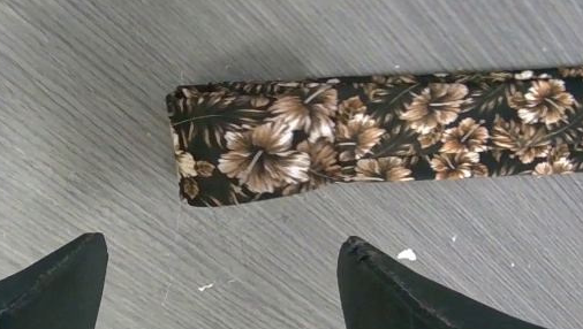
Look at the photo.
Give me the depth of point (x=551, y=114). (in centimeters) 25.3 centimeters
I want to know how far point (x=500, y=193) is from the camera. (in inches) 10.8 inches
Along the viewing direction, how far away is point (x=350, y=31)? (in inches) 8.8 inches
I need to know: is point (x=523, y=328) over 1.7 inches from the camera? yes
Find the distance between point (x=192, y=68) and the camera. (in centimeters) 20.5 centimeters
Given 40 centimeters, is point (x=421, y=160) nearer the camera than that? yes
